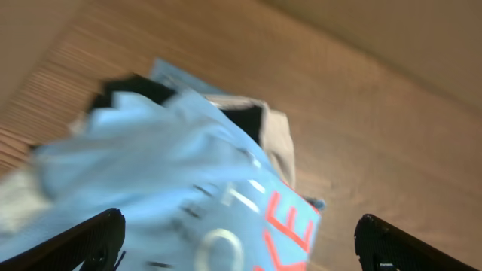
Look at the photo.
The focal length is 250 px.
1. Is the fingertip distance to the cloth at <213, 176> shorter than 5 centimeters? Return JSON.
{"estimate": false}
